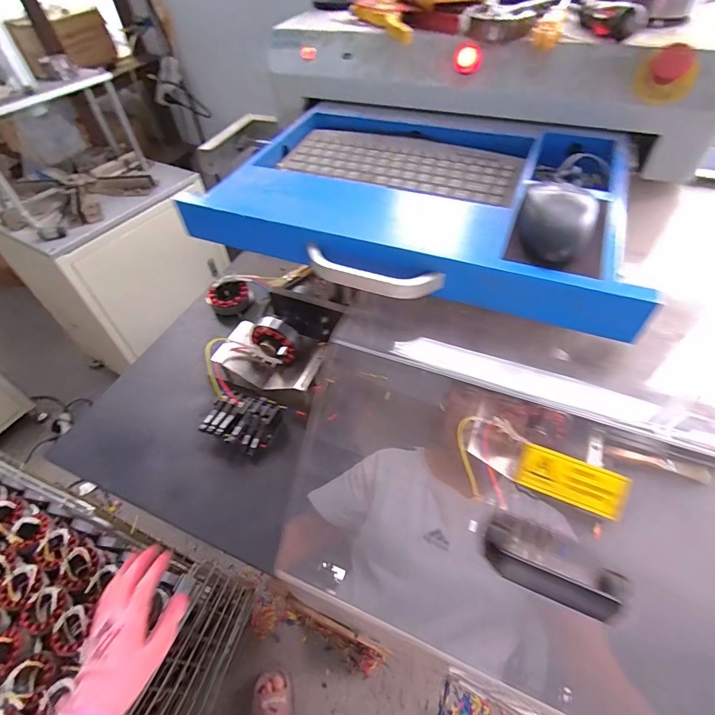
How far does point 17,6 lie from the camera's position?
1.32 meters

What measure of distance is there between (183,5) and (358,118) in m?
1.42

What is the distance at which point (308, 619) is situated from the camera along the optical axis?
1.13 metres

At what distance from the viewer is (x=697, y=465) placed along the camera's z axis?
588 millimetres

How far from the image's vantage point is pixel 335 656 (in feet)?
3.63

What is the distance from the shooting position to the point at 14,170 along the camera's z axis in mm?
2082

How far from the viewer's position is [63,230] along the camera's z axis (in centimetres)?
118.1

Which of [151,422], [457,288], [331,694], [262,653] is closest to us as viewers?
[457,288]

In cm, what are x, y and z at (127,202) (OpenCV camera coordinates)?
(-73.3, -49.5, 130.2)

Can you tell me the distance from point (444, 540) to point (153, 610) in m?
0.40

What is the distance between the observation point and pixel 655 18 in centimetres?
49.8

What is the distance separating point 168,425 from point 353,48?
661mm

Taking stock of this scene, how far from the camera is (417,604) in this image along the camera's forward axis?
60.5 centimetres

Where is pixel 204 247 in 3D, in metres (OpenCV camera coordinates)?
(-0.585, -0.422, 1.565)

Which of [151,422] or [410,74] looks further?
[151,422]

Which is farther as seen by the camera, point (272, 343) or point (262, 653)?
point (262, 653)

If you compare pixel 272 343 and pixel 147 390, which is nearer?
pixel 272 343

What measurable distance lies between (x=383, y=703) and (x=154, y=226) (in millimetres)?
1563

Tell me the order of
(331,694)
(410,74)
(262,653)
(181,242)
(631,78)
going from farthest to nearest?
(181,242) > (262,653) > (331,694) > (410,74) > (631,78)

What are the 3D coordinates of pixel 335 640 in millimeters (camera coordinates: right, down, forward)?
(-61, 776, 1120)

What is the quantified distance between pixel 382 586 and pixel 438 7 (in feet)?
2.68

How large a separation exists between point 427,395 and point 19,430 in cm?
167.7

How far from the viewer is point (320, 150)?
0.55m
